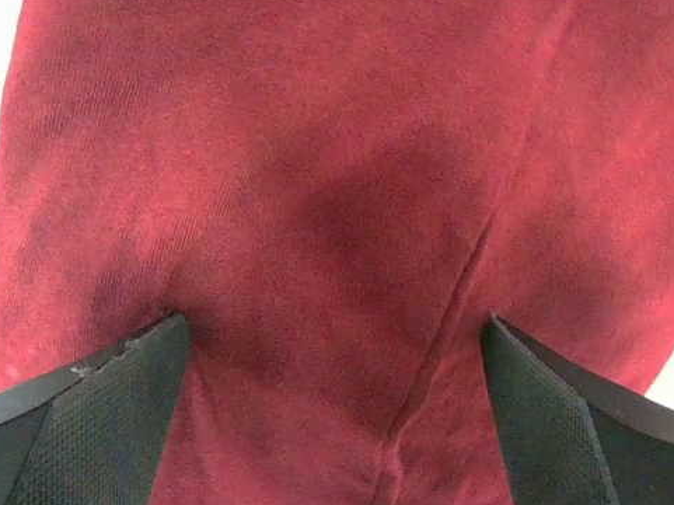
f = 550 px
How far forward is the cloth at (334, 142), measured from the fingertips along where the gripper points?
Approx. 22 millimeters
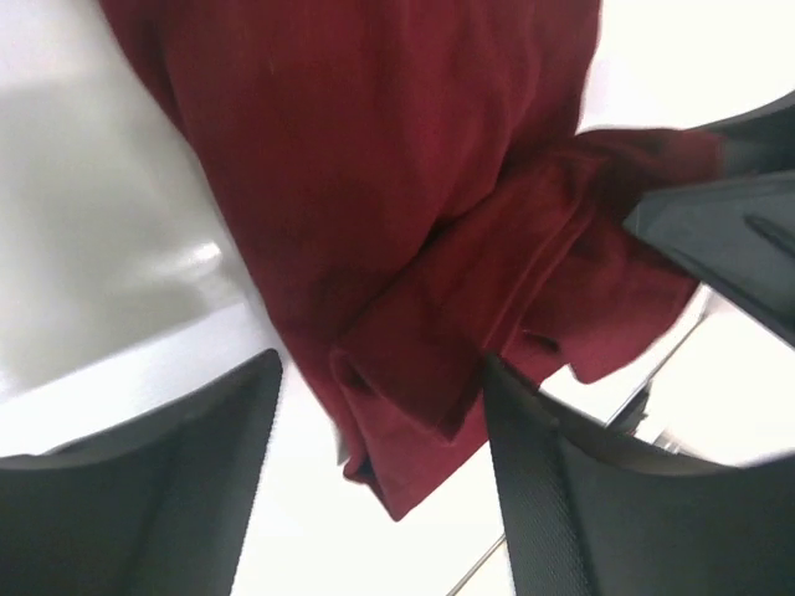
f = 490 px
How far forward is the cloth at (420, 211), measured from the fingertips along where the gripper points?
Approx. 43 millimeters
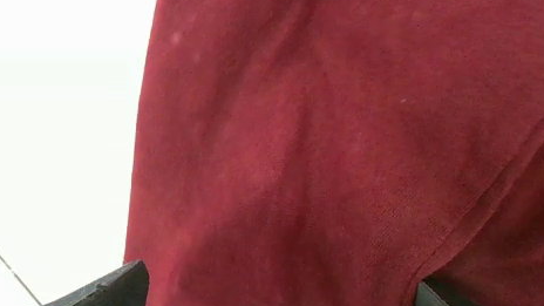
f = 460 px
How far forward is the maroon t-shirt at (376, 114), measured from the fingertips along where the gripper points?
Approx. 15 millimeters
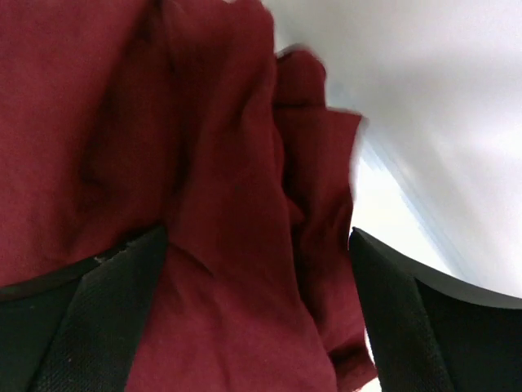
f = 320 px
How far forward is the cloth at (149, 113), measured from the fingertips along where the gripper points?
Approx. 27 millimeters
